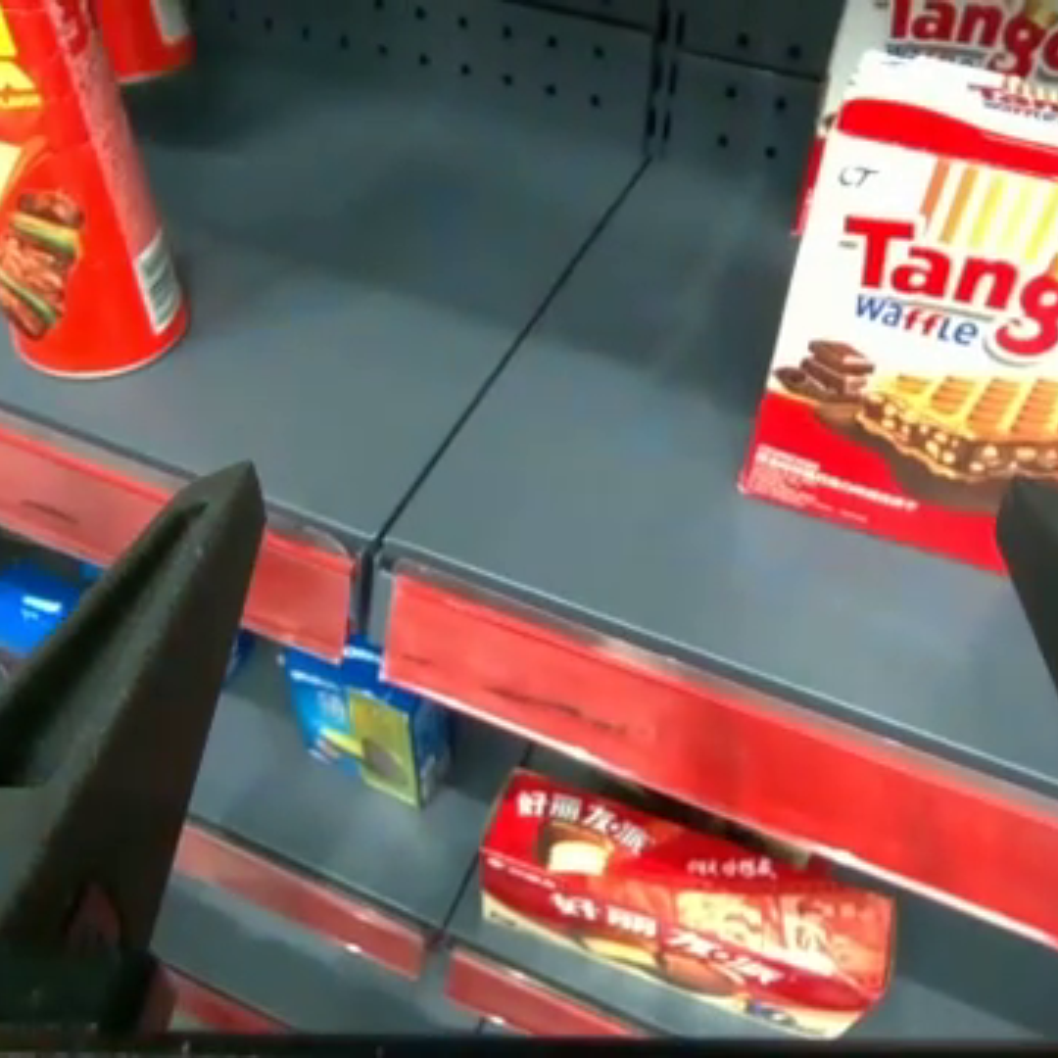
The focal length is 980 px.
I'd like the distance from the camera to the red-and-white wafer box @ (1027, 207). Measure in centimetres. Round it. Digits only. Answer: 24
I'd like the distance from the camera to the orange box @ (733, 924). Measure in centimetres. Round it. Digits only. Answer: 56
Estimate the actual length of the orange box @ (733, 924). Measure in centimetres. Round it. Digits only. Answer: 24
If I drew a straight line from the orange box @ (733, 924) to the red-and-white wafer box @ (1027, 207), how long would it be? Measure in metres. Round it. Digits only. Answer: 0.44
